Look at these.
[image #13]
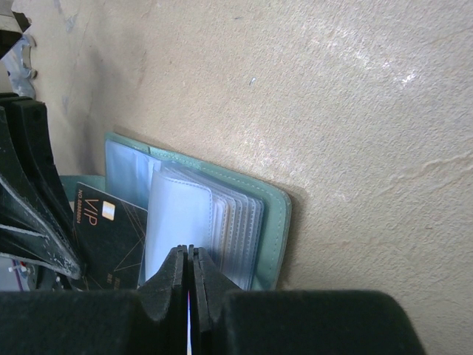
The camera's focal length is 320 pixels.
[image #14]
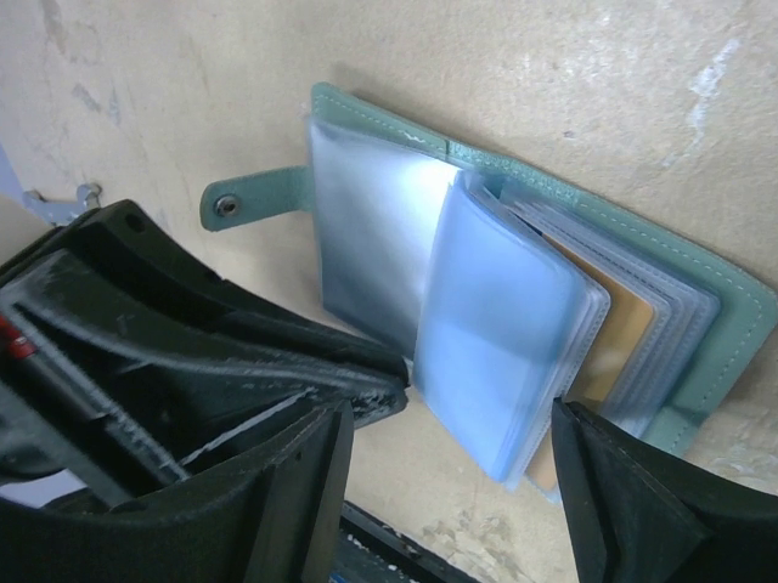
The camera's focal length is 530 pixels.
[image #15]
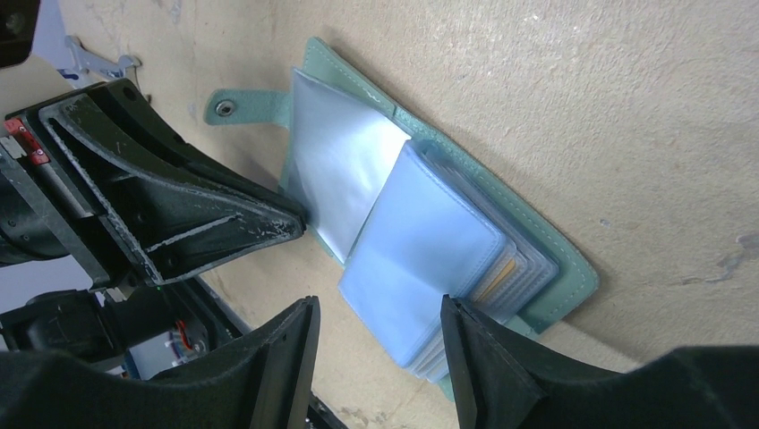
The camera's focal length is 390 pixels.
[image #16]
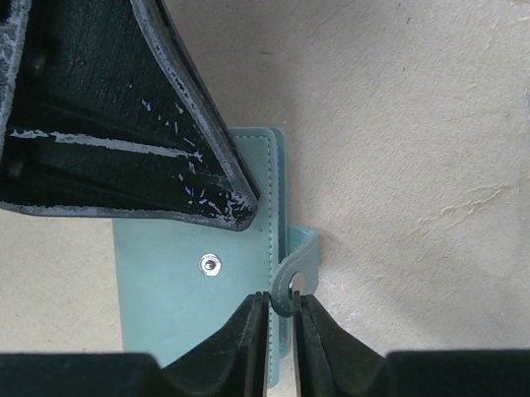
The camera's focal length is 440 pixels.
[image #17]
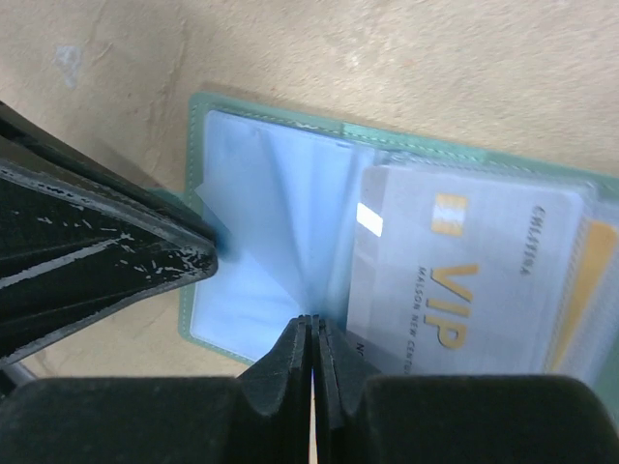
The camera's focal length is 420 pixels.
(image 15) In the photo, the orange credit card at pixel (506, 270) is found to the right of the gripper.
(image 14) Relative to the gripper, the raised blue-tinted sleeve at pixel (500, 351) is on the right.
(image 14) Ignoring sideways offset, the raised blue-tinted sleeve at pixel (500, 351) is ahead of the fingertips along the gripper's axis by 2.2 cm.
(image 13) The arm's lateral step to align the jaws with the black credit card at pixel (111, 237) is 5.0 cm left.
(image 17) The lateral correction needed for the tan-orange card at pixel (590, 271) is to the right.
